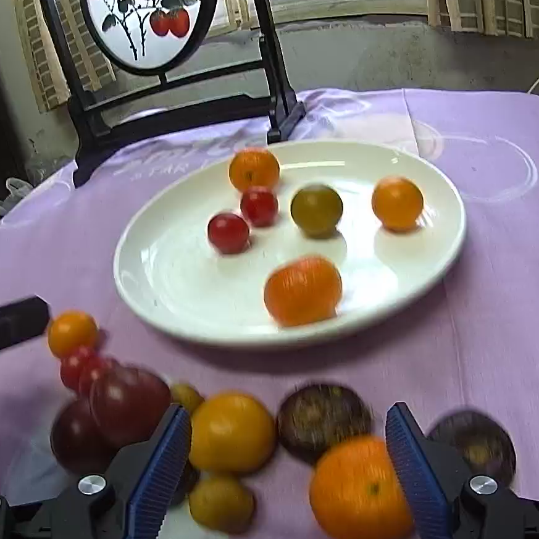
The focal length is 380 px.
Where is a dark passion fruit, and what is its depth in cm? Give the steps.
Pixel: (324, 420)
Edges: (279, 440), (359, 396)
Apparent size = √((359 − 279)² + (440 − 396)²) = 91 px
Physical size ≈ 4.1 cm
Depth = focal length × physical size / apparent size = 380 × 4.1 / 91 = 17.1 cm
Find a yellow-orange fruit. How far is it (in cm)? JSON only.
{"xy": [231, 433], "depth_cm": 15.0}
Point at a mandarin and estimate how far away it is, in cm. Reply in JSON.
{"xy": [360, 489], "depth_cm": 12.1}
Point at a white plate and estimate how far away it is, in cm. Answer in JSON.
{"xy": [177, 276], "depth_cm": 27.2}
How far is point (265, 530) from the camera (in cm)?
14.4
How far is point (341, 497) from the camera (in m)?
0.122
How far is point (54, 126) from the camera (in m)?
1.199
